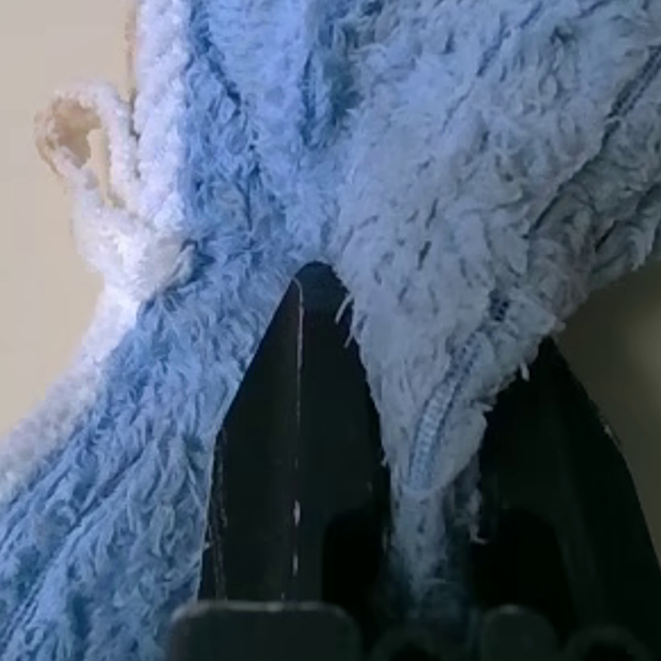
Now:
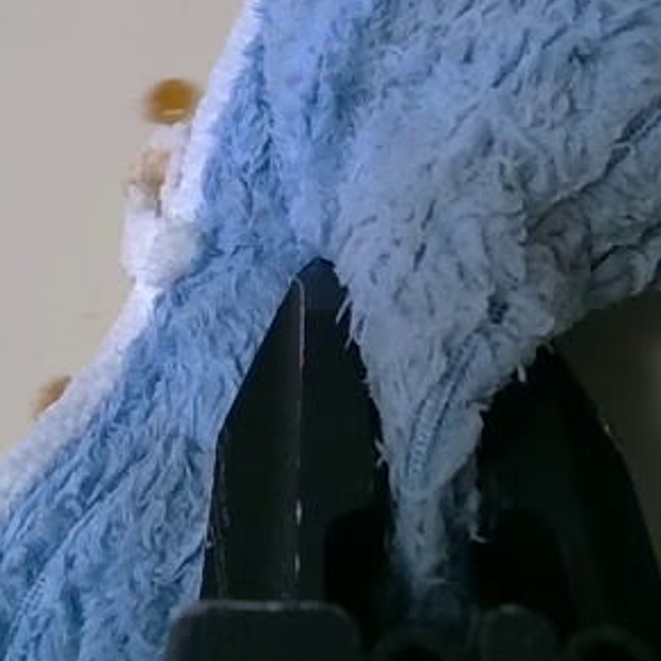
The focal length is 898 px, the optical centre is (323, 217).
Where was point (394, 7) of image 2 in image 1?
moved
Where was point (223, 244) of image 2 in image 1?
moved
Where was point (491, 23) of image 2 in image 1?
moved
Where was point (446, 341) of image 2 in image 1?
moved
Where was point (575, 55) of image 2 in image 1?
moved
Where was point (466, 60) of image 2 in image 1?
moved
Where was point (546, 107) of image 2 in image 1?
moved
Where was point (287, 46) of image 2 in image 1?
moved
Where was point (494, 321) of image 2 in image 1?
moved
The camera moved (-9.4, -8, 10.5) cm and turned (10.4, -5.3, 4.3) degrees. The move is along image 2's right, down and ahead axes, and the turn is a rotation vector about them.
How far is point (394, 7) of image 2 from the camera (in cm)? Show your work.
Match in image 1: it moved, so can't triangulate
Depth ≈ 10.8 cm
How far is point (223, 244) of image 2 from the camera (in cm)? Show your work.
Match in image 1: it moved, so can't triangulate
Depth ≈ 11.7 cm
